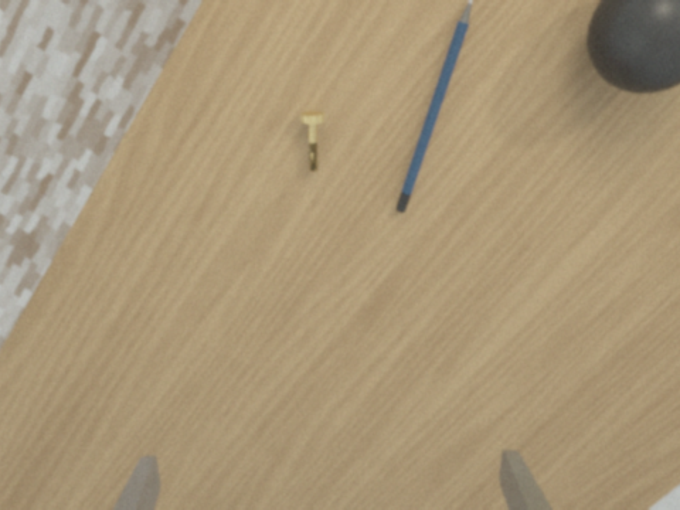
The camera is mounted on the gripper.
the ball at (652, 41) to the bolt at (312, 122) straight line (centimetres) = 18.9
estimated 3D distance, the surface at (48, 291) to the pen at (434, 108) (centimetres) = 29.8
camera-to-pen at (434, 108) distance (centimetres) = 38.9
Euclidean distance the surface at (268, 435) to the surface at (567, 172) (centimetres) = 30.4
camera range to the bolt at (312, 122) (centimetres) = 38.2
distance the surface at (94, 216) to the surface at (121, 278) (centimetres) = 4.9
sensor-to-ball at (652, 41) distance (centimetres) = 32.4
